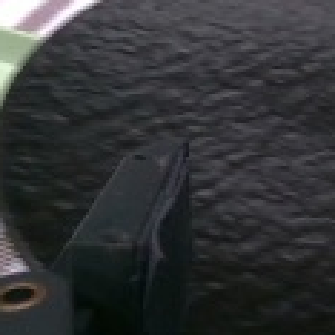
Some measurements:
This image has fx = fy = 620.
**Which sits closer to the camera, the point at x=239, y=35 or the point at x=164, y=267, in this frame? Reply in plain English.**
Measured from the camera, the closer of the point at x=239, y=35 and the point at x=164, y=267 is the point at x=164, y=267.

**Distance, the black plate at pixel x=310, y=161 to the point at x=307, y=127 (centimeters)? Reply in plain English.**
The distance from the black plate at pixel x=310, y=161 to the point at x=307, y=127 is 1.8 centimetres.

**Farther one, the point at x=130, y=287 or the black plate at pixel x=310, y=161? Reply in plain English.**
When the point at x=130, y=287 and the black plate at pixel x=310, y=161 are compared by camera distance, the farther is the black plate at pixel x=310, y=161.

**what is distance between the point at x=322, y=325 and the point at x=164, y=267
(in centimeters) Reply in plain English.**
Straight-line distance, the point at x=322, y=325 to the point at x=164, y=267: 9.0 centimetres.

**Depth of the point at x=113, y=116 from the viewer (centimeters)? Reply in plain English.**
In this image, the depth of the point at x=113, y=116 is roughly 22.2 centimetres.

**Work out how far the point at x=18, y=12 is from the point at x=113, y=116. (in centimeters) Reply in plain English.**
A straight line from the point at x=18, y=12 to the point at x=113, y=116 would be 10.9 centimetres long.

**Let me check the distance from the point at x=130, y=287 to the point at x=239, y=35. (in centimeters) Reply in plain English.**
The estimated distance from the point at x=239, y=35 to the point at x=130, y=287 is 20.0 centimetres.

